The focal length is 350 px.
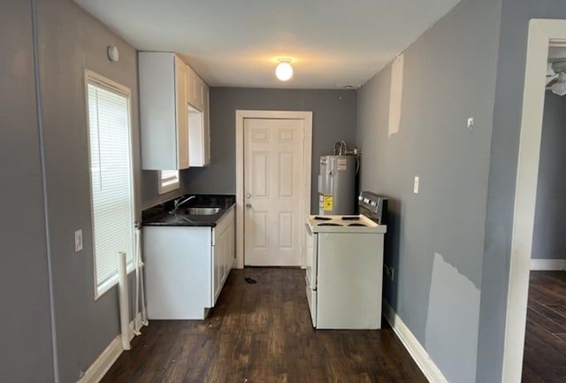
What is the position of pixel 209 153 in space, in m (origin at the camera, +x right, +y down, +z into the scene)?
(-0.96, -0.49, 4.54)

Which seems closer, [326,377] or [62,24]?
[62,24]

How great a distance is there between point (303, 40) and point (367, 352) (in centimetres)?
244

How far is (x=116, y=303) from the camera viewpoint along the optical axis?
259cm

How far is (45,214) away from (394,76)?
2.85 m

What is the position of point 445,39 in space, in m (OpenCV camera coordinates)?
(1.01, -0.95, 2.18)

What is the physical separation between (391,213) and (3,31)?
292 cm

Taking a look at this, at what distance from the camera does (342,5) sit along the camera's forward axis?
2016mm

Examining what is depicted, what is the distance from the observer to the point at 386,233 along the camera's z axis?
317cm

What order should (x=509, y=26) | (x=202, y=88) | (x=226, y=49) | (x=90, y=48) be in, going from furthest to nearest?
(x=202, y=88), (x=226, y=49), (x=90, y=48), (x=509, y=26)

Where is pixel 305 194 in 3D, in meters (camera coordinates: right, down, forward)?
(0.30, 0.04, 4.69)

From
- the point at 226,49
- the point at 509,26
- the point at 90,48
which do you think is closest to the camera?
the point at 509,26

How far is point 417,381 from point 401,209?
1.28 meters

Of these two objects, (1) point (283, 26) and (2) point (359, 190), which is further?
(2) point (359, 190)

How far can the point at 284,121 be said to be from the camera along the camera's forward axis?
464 centimetres

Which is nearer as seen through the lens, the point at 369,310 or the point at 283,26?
the point at 283,26

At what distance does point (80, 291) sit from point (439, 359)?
7.45 ft

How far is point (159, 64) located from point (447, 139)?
7.91ft

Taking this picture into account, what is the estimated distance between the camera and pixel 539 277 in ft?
14.3

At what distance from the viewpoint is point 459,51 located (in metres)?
2.01

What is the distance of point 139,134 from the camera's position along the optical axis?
3.07 meters

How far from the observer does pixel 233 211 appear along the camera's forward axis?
4.58m

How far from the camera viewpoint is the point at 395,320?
3.04m
